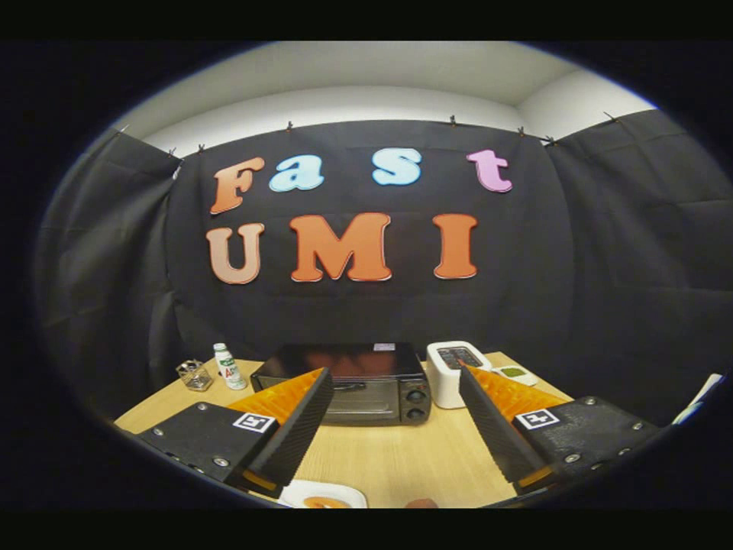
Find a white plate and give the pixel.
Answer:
(322, 493)

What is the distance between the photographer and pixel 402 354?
542 millimetres

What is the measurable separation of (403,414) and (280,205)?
0.905 m

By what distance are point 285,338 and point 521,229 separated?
110.1 cm

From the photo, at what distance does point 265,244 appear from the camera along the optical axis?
3.027 ft

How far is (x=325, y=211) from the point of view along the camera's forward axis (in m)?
0.908

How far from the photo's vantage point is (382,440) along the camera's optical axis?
16.27 inches

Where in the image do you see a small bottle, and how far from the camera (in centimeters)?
(229, 367), 58.7 centimeters

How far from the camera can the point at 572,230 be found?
0.852 meters

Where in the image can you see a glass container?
[195,374]

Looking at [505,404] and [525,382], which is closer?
[505,404]

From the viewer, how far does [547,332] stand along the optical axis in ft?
2.852

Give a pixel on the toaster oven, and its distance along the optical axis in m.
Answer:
[351,386], 0.426 m

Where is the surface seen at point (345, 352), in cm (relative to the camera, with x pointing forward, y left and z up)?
(56.7, 5.3, -21.0)

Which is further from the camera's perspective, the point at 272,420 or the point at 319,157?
the point at 319,157

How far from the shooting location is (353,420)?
0.456m

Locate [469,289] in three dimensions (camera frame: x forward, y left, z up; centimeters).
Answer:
(89.6, -39.5, -6.4)

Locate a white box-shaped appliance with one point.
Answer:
(456, 370)

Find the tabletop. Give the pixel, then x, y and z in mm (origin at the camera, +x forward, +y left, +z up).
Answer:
(389, 458), at (349, -31, -401)

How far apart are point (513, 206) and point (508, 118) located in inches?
32.19

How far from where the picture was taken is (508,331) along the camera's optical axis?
2.921ft

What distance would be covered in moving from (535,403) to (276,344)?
39.55 inches

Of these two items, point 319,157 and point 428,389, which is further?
point 319,157
